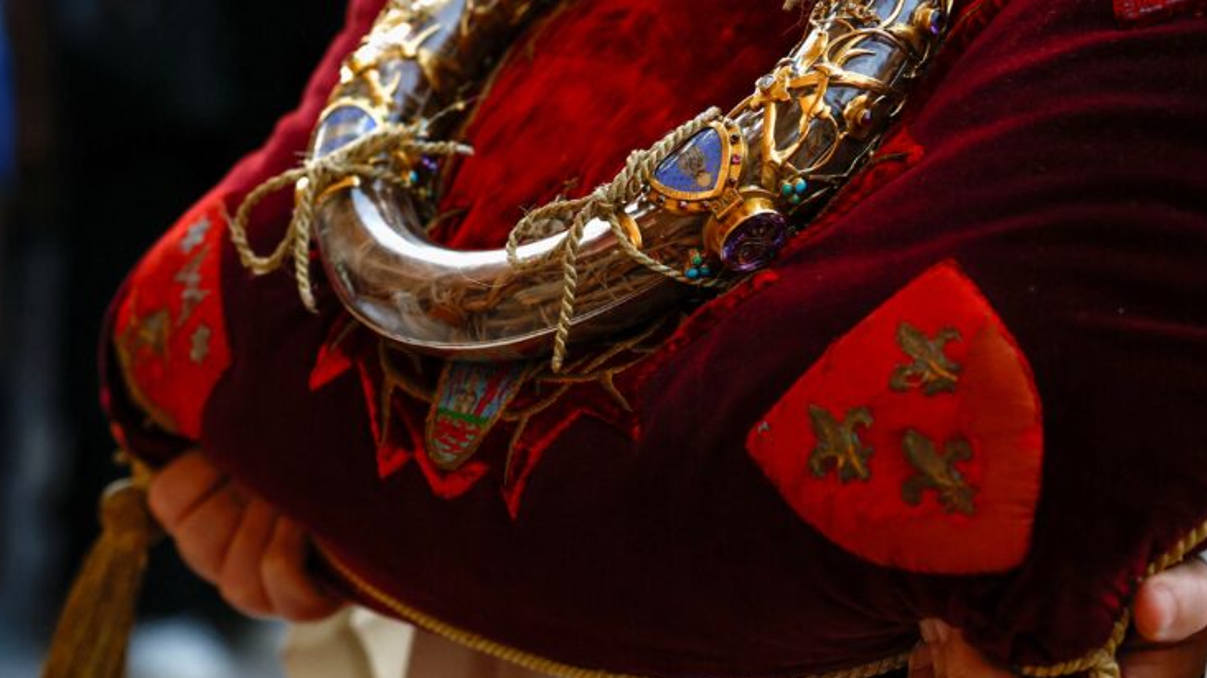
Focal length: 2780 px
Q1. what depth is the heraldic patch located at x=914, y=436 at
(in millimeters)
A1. Measured from the camera, the heraldic patch located at x=914, y=436 is 949 mm away.

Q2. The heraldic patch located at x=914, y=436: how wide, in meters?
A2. To grasp the heraldic patch located at x=914, y=436, the gripper must open about 0.093 m.

